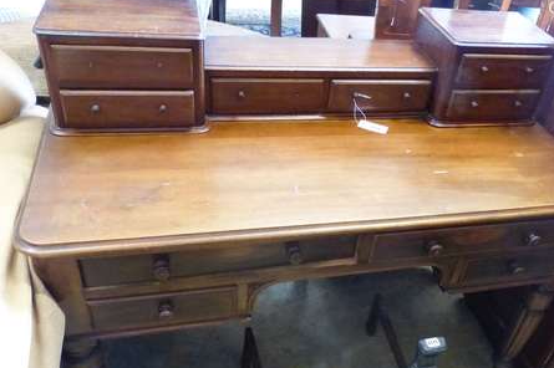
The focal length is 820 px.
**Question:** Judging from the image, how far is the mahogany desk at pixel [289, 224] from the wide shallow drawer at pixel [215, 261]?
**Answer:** 0.17 m

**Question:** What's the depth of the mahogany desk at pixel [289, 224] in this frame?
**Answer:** 1.61 m

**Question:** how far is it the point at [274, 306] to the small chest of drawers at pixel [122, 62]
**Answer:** 1.02 m

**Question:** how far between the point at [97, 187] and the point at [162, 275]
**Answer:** 0.22 m

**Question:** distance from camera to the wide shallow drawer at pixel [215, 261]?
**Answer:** 1.64 m

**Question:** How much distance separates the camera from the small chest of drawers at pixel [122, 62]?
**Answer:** 1.74 m

